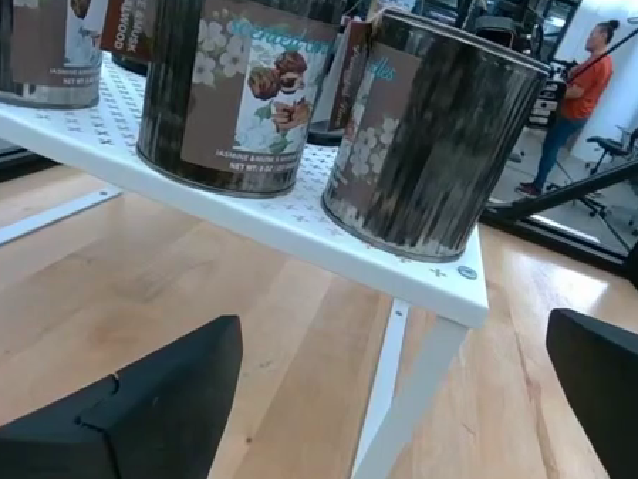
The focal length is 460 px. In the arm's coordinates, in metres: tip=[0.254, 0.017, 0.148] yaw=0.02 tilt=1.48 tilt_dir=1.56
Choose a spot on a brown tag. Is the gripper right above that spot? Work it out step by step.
Brown tag: pixel (262, 44)
Where the gripper would land: below the image
Error right in the image: about -0.059 m
Error up in the image: about 0.097 m
Image right, in the arm's axes = (cos(yaw), sin(yaw)) = (cos(0.02), sin(0.02)) = (1.000, 0.020)
Image up, in the arm's axes = (-sin(yaw), cos(yaw)) = (-0.020, 1.000)
Move = error right * image right + error up * image up = -0.059 * (1.000, 0.020) + 0.097 * (-0.020, 1.000) = (-0.061, 0.096) m
Goal = tip + move = (0.254, 0.017) + (-0.061, 0.096) = (0.193, 0.113) m
Distance to move = sqrt((-0.061)^2 + 0.096^2) = 0.114 m
Lined up (within 0.02 m)? 0.114 >= 0.02, so no
